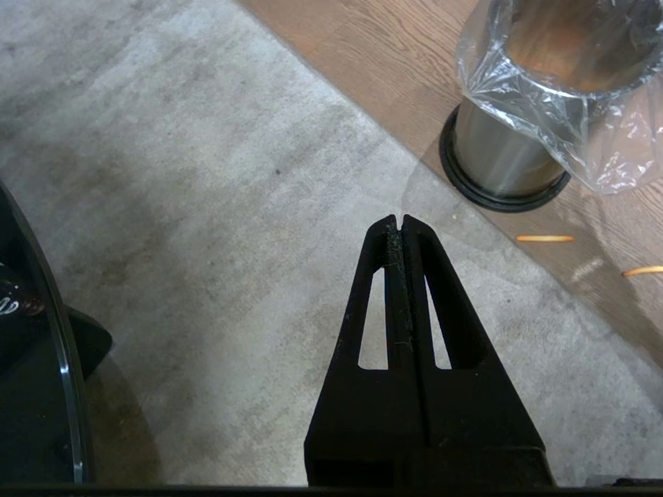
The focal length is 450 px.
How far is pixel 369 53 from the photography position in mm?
882

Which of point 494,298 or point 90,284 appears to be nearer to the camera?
point 494,298

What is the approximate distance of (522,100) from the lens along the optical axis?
1.542 ft

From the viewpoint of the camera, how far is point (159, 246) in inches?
31.52

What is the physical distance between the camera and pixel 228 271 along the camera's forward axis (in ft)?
2.534

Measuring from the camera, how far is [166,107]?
0.887 metres

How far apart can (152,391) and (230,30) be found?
2.321 ft

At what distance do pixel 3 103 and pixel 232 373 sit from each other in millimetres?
726

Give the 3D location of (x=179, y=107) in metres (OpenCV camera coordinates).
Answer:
(-0.291, -0.271, 0.884)

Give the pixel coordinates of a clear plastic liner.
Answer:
(650, 131)

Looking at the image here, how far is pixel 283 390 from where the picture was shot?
70.5 cm

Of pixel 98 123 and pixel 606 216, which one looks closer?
pixel 606 216

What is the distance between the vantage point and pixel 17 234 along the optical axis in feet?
1.137

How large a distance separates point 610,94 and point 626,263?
0.372 m

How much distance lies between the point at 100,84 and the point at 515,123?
81.4 cm

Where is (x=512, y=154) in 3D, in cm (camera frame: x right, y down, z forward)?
(26.5, -13.6, 63.9)

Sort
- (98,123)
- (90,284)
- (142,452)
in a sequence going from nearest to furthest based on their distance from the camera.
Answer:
1. (142,452)
2. (90,284)
3. (98,123)

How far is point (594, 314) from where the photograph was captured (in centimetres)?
68.7
